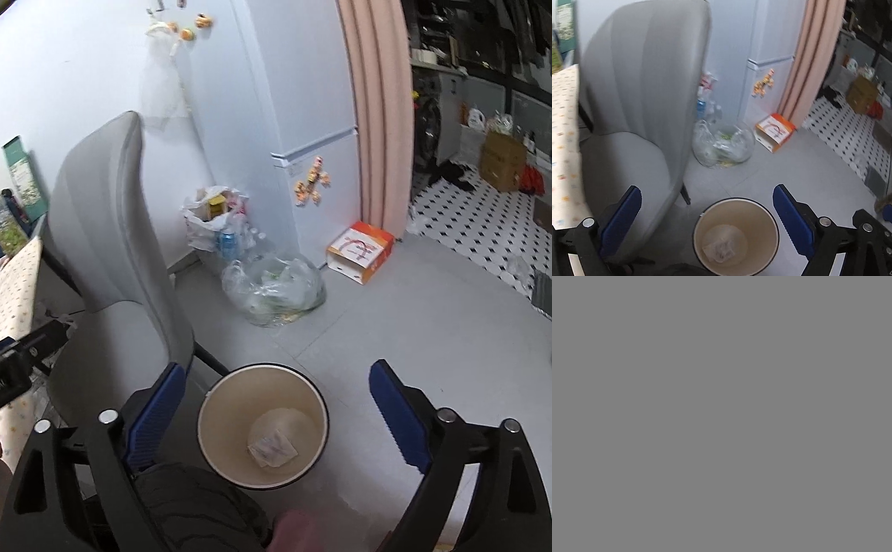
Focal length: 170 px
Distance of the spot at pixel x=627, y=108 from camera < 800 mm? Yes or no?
yes
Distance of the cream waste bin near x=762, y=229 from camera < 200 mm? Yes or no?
no
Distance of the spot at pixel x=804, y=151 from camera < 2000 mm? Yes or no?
yes
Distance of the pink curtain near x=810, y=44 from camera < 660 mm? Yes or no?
no
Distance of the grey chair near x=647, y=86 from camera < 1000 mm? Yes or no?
yes
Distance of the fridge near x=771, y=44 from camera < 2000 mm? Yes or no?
yes
